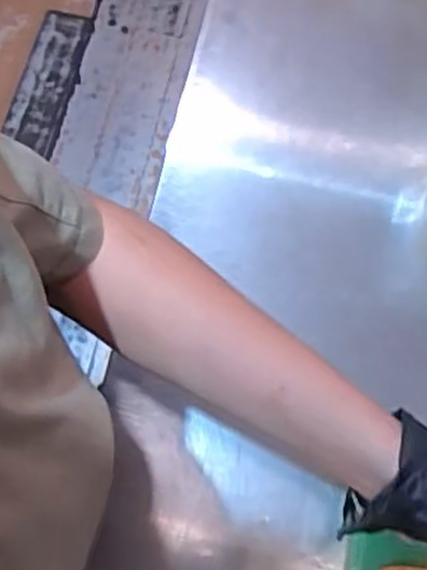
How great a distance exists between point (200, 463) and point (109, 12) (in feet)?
4.262

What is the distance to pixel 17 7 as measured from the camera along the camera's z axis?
1599 millimetres

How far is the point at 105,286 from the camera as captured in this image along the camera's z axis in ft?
1.258

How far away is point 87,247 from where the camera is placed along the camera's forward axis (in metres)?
0.375

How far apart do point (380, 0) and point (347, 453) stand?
1.654ft

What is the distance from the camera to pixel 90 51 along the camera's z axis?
1.580 meters

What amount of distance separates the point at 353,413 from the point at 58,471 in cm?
15.3

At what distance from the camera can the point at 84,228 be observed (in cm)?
36.9

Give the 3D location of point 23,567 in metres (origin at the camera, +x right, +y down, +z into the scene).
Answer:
(-0.065, 0.094, 0.267)

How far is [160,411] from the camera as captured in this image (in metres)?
0.553

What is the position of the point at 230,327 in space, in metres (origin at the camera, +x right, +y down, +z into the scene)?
(0.008, 0.020, 0.386)

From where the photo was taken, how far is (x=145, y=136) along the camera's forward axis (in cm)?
154.5

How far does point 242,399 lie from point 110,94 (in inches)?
49.13

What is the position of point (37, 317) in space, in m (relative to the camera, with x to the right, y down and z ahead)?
(-0.075, 0.013, 0.320)

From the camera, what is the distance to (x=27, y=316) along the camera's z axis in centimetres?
31.1

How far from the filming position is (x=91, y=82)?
1529mm
